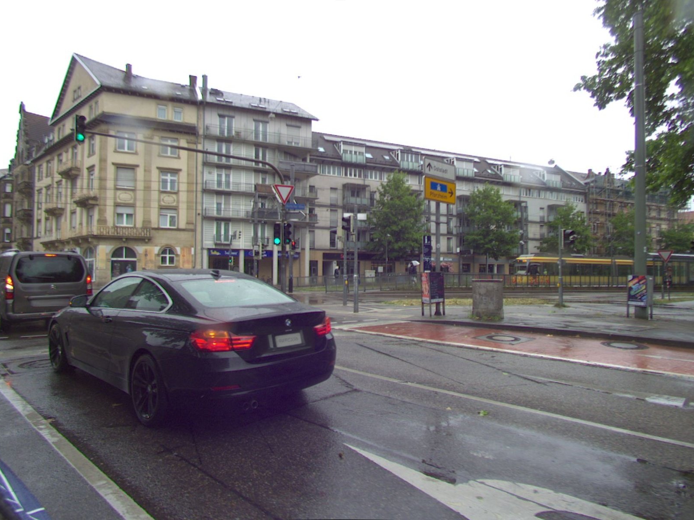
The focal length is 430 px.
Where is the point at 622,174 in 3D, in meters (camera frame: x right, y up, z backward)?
(15.52, 4.66, -24.50)

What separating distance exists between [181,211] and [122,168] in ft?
21.6

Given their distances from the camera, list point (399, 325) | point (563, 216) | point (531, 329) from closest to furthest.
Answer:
point (531, 329) < point (399, 325) < point (563, 216)

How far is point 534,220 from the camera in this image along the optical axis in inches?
2748

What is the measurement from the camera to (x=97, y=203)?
41.3 meters

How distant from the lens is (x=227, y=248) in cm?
4574

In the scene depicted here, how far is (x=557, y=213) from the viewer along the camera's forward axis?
67.8m

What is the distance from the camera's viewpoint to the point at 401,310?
15.7 meters

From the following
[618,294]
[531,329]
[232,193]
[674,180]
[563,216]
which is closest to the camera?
[531,329]

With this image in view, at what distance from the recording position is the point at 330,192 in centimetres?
5545

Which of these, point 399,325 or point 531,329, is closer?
point 531,329

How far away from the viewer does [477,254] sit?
58.2m

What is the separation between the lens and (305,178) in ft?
165

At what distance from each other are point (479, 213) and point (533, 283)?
24918 millimetres

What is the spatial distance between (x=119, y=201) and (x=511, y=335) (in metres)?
41.3

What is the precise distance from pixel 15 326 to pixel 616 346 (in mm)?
12389

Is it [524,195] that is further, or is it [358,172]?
[524,195]

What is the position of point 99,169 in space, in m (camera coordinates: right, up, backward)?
(-23.86, 8.51, -41.41)

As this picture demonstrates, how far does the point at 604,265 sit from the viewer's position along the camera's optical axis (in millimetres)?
46714

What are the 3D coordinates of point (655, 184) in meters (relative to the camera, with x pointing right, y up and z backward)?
(15.47, 3.67, -21.85)

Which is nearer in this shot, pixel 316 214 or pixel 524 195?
pixel 316 214

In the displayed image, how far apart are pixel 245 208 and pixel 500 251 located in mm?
33787

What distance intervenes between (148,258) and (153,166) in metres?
8.94
